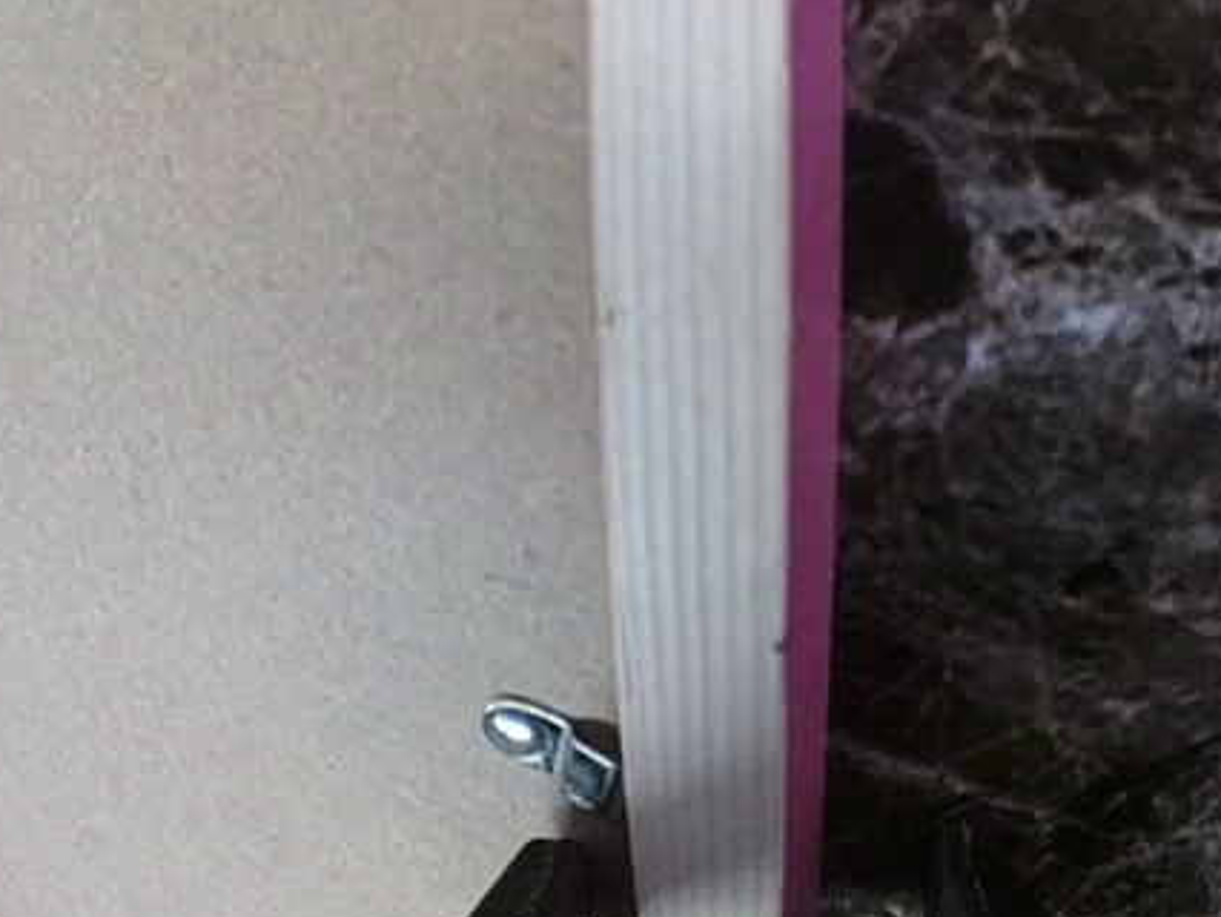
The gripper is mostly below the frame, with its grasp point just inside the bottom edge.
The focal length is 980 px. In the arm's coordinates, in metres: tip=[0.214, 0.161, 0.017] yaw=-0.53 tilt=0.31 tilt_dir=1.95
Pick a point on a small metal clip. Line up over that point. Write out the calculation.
Small metal clip: pixel (525, 729)
Where the gripper would land: (760, 883)
Offset right in the picture ≈ -0.026 m
Offset up in the picture ≈ 0.013 m
Picture right, in the arm's axes = (cos(yaw), sin(yaw)) = (cos(-0.53), sin(-0.53)) = (0.863, -0.506)
Picture up, in the arm's axes = (-sin(yaw), cos(yaw)) = (0.506, 0.863)
Move = offset right · picture right + offset up · picture up = -0.026 · (0.863, -0.506) + 0.013 · (0.506, 0.863) = (-0.016, 0.024) m
New position = tip + move = (0.214, 0.161) + (-0.016, 0.024) = (0.198, 0.185) m
Distance to move = √((-0.016)² + 0.024²) = 0.029 m
Lined up already (within 0.02 m)? 0.029 ≥ 0.02, so no
